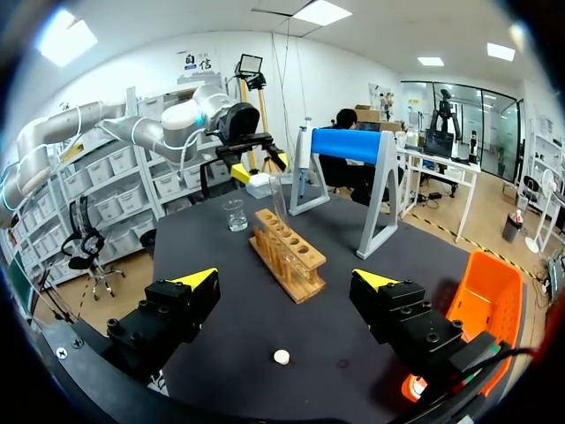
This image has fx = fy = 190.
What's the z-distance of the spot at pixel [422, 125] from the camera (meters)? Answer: 3.770 meters
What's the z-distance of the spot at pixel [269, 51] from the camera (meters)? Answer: 2.111 meters
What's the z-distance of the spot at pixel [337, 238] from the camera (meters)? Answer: 0.472 meters
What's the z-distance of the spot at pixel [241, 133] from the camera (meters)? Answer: 0.375 meters
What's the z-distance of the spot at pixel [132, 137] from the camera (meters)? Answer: 0.434 meters
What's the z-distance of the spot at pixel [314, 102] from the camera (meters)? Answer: 2.825 meters
